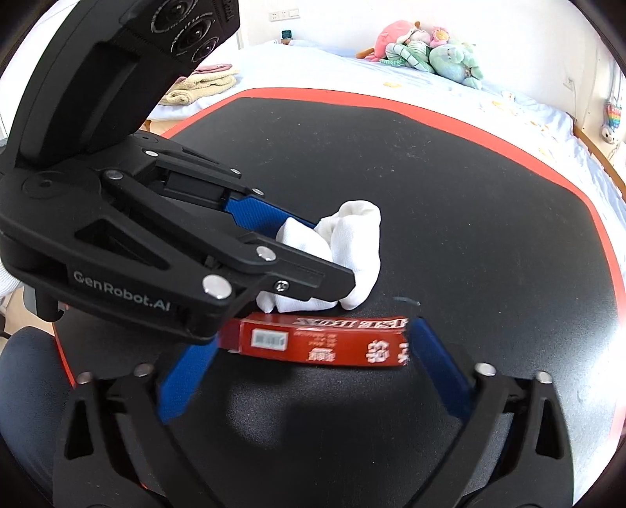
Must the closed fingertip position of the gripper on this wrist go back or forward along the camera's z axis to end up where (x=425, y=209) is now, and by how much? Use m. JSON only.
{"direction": "forward", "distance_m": 0.039}

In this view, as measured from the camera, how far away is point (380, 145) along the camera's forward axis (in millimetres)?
227

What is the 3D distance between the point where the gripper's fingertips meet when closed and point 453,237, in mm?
112

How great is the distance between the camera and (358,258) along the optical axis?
0.345 ft

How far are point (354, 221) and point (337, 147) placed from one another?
0.151 meters

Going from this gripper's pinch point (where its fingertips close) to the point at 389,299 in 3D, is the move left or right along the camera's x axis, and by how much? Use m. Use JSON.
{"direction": "right", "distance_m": 0.042}

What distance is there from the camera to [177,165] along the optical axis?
9.6 centimetres

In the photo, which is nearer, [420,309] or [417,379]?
[417,379]

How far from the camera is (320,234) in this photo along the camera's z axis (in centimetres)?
12.0

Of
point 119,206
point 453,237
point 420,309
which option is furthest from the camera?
point 453,237

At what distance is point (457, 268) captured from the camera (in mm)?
136

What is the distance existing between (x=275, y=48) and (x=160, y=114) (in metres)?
0.713

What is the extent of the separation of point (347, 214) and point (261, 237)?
0.169 ft

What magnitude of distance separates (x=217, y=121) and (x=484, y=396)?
0.411 m

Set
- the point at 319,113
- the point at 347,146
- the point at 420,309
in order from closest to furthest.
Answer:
the point at 420,309
the point at 347,146
the point at 319,113

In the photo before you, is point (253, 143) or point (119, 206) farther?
point (253, 143)

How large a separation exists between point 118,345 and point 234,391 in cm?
9.3

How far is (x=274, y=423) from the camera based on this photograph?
0.302 feet

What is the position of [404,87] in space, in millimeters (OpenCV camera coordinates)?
(293, -528, 594)

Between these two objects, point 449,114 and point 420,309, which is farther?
point 449,114

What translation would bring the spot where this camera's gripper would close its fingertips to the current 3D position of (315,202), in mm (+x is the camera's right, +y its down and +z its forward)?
(1, -74, 49)

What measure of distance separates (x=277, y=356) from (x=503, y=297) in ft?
0.469

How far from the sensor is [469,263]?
0.450 feet

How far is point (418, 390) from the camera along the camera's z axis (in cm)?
9.6

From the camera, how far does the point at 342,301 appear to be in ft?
0.377

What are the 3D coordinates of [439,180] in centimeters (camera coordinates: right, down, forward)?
(11.5, -6.6, 19.0)

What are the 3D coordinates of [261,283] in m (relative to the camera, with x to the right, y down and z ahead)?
(-0.016, 0.009, 0.073)
